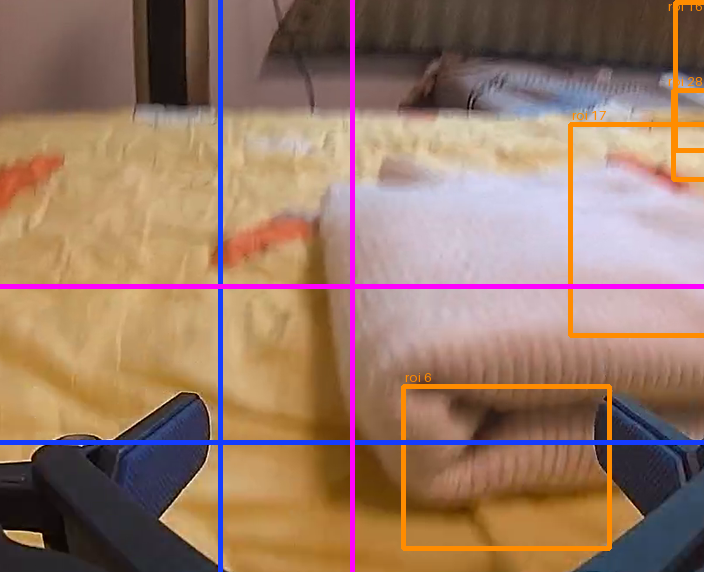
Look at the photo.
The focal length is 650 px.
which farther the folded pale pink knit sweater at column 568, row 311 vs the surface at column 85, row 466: folded pale pink knit sweater at column 568, row 311
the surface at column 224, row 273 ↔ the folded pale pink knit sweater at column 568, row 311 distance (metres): 0.22
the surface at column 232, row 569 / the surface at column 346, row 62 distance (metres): 1.45
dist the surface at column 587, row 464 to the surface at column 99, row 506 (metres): 0.17
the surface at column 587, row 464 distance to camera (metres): 0.21
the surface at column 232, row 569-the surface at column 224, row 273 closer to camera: surface at column 232, row 569
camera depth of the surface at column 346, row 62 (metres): 1.50
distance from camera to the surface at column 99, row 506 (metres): 0.08
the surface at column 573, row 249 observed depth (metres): 0.26
